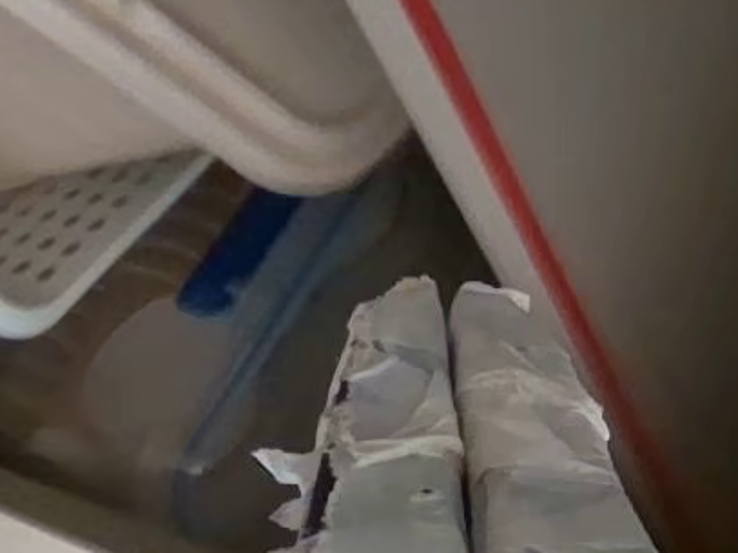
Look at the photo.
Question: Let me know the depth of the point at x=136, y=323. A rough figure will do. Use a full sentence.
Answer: The distance between the lens and the point at x=136, y=323 is 56 centimetres.

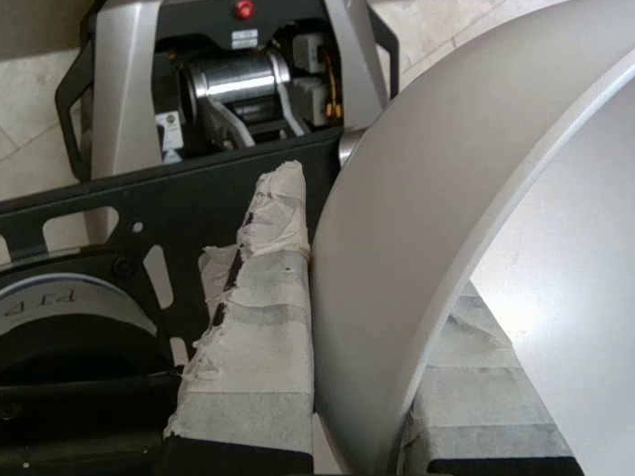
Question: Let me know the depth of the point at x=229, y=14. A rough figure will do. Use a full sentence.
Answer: The distance between the lens and the point at x=229, y=14 is 86 centimetres.

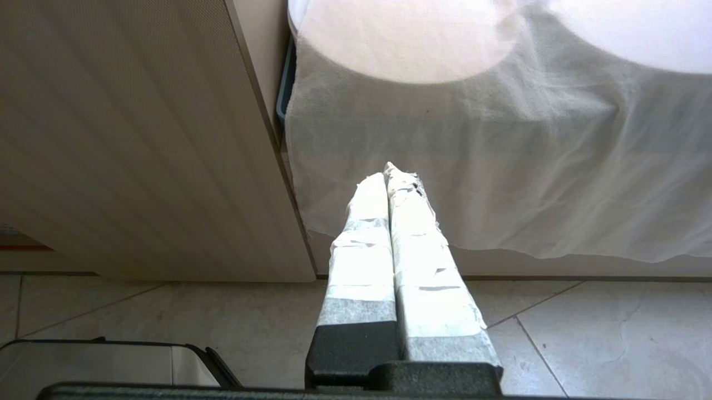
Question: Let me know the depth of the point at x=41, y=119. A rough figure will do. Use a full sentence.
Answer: The distance between the lens and the point at x=41, y=119 is 30 centimetres.

